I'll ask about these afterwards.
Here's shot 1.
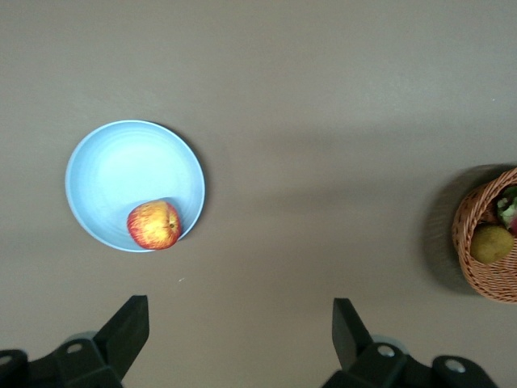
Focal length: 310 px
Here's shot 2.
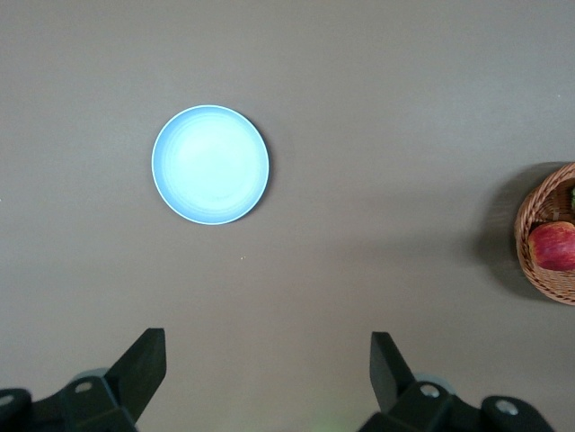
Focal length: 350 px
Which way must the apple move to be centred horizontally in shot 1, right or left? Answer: Right
